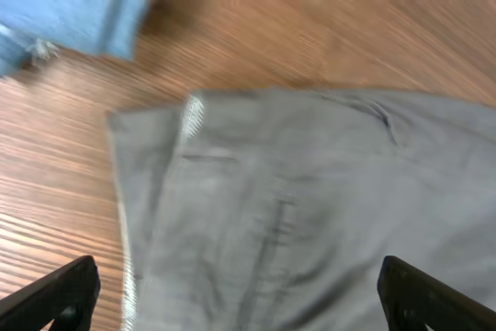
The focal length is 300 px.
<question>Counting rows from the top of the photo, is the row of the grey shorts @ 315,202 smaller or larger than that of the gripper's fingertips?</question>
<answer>Smaller</answer>
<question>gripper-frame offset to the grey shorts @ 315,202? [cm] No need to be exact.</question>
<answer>Right 7 centimetres, down 7 centimetres and forward 16 centimetres</answer>
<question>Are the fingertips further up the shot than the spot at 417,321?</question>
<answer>Yes</answer>
